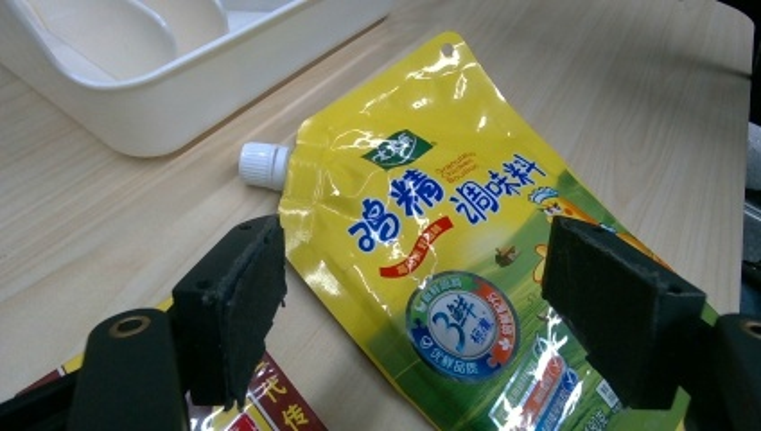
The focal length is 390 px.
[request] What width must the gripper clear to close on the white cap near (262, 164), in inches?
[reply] Approximately 0.8 inches.
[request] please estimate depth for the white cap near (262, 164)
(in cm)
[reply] Its depth is about 17.4 centimeters.
